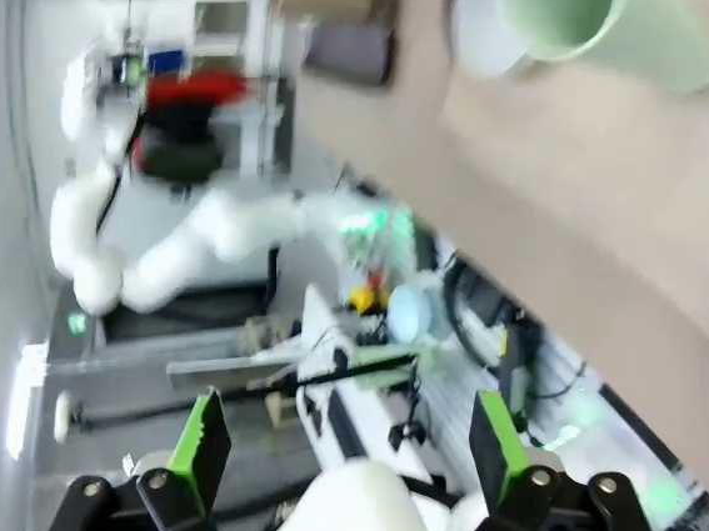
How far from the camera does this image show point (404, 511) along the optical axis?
0.388 meters

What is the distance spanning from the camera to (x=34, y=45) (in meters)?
2.927

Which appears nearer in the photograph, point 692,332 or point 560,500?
point 560,500

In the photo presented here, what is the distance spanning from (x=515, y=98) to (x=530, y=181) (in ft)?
0.288

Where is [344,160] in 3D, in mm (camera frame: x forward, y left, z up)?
(870, 19, 205)

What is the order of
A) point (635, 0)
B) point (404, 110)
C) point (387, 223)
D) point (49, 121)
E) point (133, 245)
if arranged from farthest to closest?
point (133, 245), point (49, 121), point (387, 223), point (404, 110), point (635, 0)

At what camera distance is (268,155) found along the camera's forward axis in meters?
4.465

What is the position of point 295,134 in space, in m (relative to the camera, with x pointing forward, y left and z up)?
(3.858, 0.511, 1.158)

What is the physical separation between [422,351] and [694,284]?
2.161 ft

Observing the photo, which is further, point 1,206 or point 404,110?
point 1,206

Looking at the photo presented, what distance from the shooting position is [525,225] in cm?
45.5

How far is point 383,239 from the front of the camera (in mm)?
1054

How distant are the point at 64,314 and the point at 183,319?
149.1 cm

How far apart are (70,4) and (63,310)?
122.81 inches

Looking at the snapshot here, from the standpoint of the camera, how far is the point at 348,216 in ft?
3.446

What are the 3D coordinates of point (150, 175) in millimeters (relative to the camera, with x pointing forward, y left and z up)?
(3975, 1935, 876)

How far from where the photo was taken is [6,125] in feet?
9.354

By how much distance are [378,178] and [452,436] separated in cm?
53.4

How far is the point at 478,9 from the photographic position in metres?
0.398

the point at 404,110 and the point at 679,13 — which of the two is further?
the point at 404,110

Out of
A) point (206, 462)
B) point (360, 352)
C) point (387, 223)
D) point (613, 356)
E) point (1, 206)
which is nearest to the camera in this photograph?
point (206, 462)

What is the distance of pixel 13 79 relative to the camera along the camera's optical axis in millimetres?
2800

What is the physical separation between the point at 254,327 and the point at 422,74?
333.7 cm
